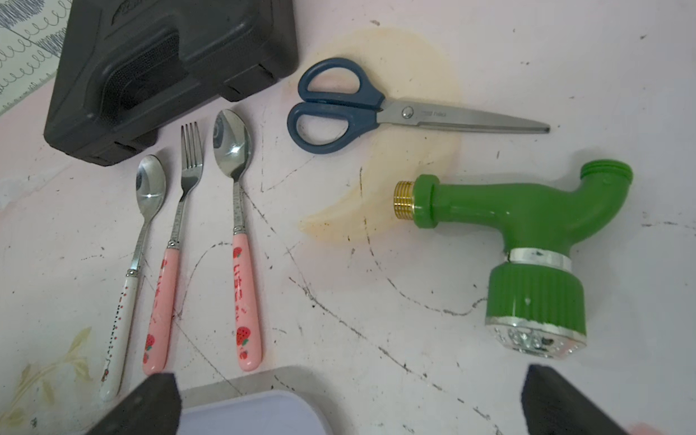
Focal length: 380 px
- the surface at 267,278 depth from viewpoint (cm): 25.7
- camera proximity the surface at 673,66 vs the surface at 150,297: surface at 673,66
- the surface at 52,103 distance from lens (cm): 32.5
